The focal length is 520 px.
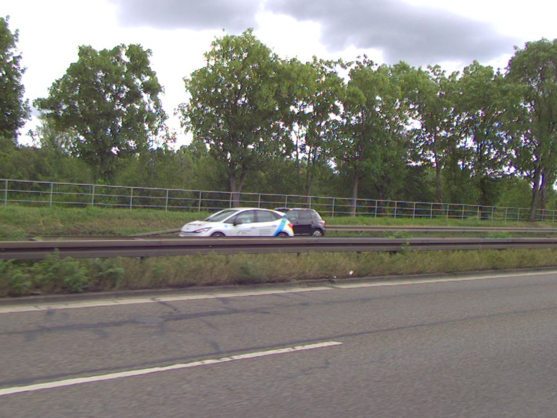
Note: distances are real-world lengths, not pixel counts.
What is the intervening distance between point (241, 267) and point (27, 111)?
22.7 metres

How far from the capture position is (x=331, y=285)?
10744 mm

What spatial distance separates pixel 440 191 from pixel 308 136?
988 inches

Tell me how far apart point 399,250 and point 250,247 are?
15.0 feet

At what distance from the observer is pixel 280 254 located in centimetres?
1167

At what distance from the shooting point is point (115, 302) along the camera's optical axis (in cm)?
771

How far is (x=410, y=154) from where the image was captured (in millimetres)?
55763

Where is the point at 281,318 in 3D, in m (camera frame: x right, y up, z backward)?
(0.02, -1.44, -7.21)

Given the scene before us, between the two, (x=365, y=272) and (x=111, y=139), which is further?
(x=111, y=139)

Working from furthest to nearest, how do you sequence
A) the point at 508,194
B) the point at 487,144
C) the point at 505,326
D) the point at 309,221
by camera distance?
the point at 508,194, the point at 487,144, the point at 309,221, the point at 505,326

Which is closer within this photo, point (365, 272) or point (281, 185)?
point (365, 272)

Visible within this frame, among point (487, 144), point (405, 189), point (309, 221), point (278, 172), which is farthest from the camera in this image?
point (487, 144)

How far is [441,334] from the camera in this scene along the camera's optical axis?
6.95 m

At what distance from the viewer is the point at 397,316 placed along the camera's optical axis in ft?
26.1

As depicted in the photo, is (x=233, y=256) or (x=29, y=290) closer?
(x=29, y=290)

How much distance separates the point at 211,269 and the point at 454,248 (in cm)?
779

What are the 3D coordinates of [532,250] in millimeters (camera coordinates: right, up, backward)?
(7683, -1233, -17436)

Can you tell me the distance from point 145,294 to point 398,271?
678 cm

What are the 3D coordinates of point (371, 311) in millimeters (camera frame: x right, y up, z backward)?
(1365, -1502, -8205)

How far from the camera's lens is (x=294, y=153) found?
130 feet

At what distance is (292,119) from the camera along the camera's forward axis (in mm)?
42306

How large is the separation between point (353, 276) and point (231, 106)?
77.0ft

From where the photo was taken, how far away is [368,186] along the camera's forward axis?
48.6 meters
